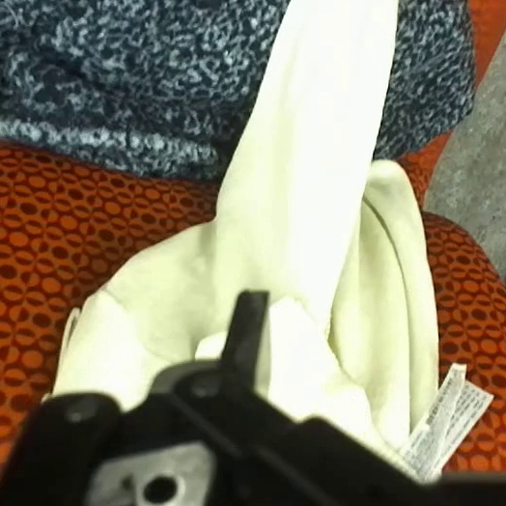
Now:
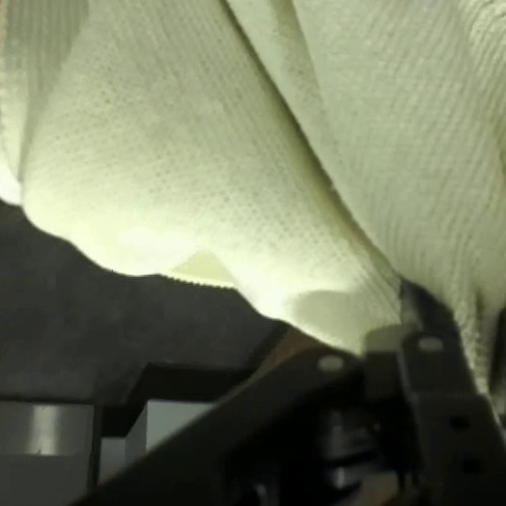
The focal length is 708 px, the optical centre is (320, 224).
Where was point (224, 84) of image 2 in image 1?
out of view
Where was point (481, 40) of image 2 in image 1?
out of view
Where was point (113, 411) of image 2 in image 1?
out of view
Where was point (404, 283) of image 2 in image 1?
moved
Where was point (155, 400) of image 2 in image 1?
out of view
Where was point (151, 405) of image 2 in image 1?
out of view
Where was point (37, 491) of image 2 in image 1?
out of view
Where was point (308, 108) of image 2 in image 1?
out of view
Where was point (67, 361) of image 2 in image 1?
out of view
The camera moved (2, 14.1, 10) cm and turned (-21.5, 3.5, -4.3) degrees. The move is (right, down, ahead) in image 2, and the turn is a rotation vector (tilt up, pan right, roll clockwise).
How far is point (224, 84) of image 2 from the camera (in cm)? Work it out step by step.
In image 1: out of view, so can't triangulate
Depth by eye ≈ 16.5 cm
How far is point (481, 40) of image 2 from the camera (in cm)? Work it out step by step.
In image 1: out of view, so can't triangulate
Depth by eye ≈ 15.7 cm
